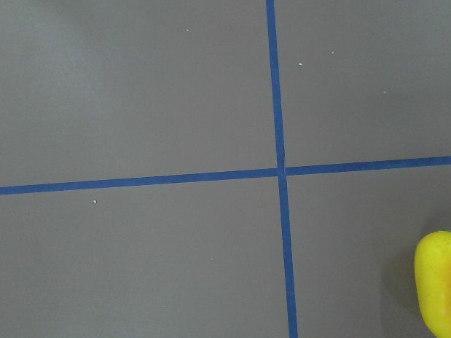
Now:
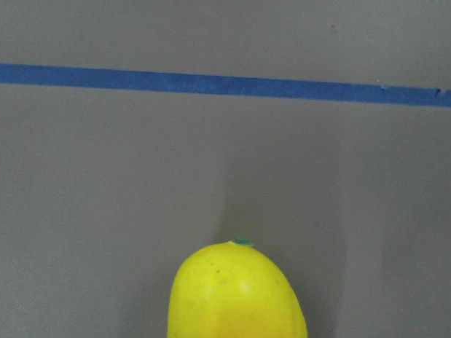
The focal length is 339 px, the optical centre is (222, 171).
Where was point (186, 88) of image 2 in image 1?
[391, 163]
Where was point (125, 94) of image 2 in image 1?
[363, 170]
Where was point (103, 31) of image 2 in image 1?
[349, 144]
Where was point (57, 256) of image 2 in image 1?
[341, 248]
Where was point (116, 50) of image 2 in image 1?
[356, 151]
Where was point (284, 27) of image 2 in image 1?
[432, 129]
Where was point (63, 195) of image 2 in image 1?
[340, 219]
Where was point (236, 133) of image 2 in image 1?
[418, 181]
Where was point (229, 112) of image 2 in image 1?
[413, 171]
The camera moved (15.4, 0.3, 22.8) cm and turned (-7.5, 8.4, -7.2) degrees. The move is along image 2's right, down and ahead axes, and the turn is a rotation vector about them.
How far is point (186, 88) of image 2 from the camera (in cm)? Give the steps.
Match in image 1: (391, 163)
Lens distortion: small
With the camera's turn undone = (391, 163) rotated by (7.5, -8.4, 7.2) degrees = (336, 137)
Disparity in x = 336 - 186 = 150 px
Pixels from centre = 336 - 222 = 114 px
Depth = (focal length * move right - pixels from centre * move ahead) / disparity = (339 * 15.4 - 114 * 22.8) / 150 = (5220.6 - 2599.2) / 150 = 2621.4 / 150 = 17.5 cm
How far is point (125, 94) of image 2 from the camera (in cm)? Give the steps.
Match in image 1: (363, 170)
Lens distortion: small
With the camera's turn undone = (363, 170) rotated by (7.5, -8.4, 7.2) degrees = (310, 140)
Disparity in x = 310 - 125 = 185 px
Pixels from centre = 310 - 222 = 88 px
Depth = (focal length * move right - pixels from centre * move ahead) / disparity = (339 * 15.4 - 88 * 22.8) / 185 = (5220.6 - 2006.4) / 185 = 3214.2 / 185 = 17.4 cm
